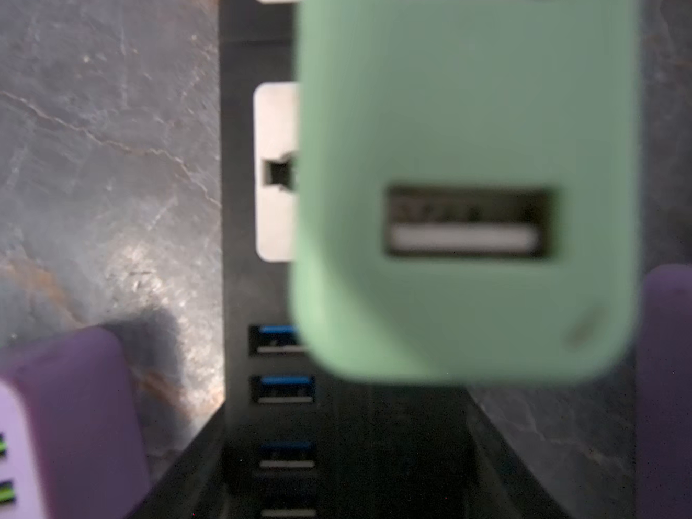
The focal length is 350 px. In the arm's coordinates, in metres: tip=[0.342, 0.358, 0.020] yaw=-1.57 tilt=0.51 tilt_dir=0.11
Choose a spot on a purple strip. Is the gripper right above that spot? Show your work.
Purple strip: at (73, 395)
Where the gripper would land: (342, 409)
Offset right in the image ≈ -0.065 m
Offset up in the image ≈ 0.008 m
Image right, in the arm's axes = (cos(yaw), sin(yaw)) = (cos(-1.57), sin(-1.57)) = (0.001, -1.000)
Image up, in the arm's axes = (-sin(yaw), cos(yaw)) = (1.000, 0.001)
Move = offset right × image right + offset up × image up = -0.065 × (0.001, -1.000) + 0.008 × (1.000, 0.001) = (0.008, 0.065) m
Goal = tip + move = (0.342, 0.358) + (0.008, 0.065) = (0.350, 0.423) m
Length of the move = √(0.008² + 0.065²) = 0.065 m
Lined up (within 0.02 m)? 0.065 ≥ 0.02, so no
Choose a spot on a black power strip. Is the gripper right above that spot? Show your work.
Black power strip: at (235, 68)
Where the gripper would land: (342, 409)
Offset right in the image ≈ -0.020 m
Offset up in the image ≈ 0.077 m
Image right, in the arm's axes = (cos(yaw), sin(yaw)) = (cos(-1.57), sin(-1.57)) = (0.001, -1.000)
Image up, in the arm's axes = (-sin(yaw), cos(yaw)) = (1.000, 0.001)
Move = offset right × image right + offset up × image up = -0.020 × (0.001, -1.000) + 0.077 × (1.000, 0.001) = (0.077, 0.020) m
Goal = tip + move = (0.342, 0.358) + (0.077, 0.020) = (0.419, 0.378) m
Length of the move = √(0.077² + 0.020²) = 0.080 m
Lined up (within 0.02 m)? 0.080 ≥ 0.02, so no
